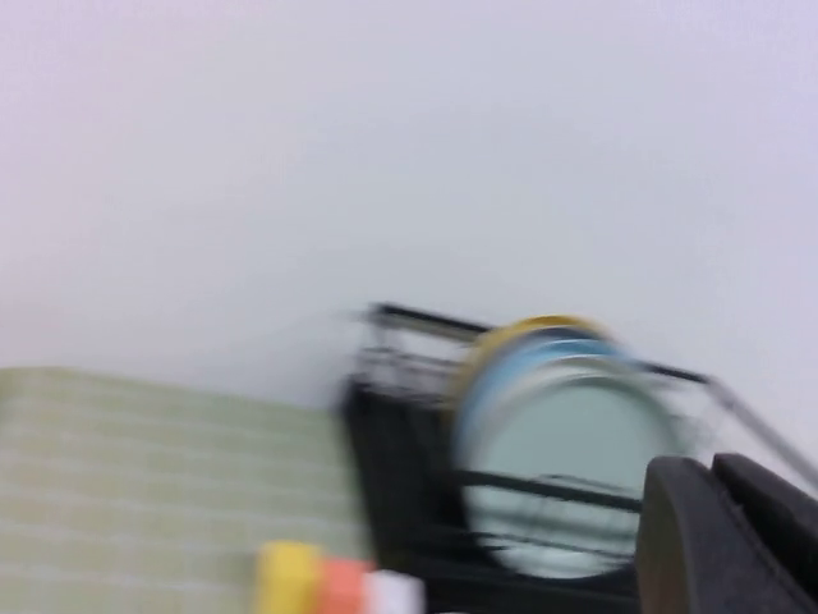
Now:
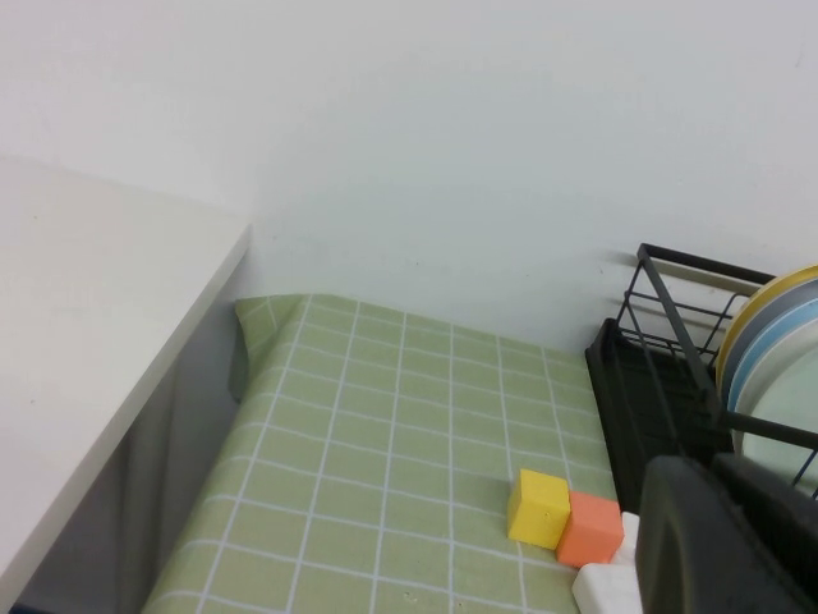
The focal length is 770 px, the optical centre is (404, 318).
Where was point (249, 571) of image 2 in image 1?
out of view
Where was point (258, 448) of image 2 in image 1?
out of view
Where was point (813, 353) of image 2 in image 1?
[525, 401]
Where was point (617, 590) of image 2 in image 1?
out of view
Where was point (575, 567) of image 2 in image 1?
out of view
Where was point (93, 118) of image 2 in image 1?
out of view
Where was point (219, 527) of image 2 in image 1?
out of view
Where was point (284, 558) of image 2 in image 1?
out of view
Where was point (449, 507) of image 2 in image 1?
[193, 590]
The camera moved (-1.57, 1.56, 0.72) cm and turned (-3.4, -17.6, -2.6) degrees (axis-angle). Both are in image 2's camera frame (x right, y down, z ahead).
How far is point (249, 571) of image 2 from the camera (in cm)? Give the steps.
Match in image 1: out of view, so can't triangulate
Depth by eye ≈ 48.4 cm
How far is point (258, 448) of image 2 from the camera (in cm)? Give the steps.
Match in image 1: out of view, so can't triangulate
Depth by eye ≈ 59.1 cm
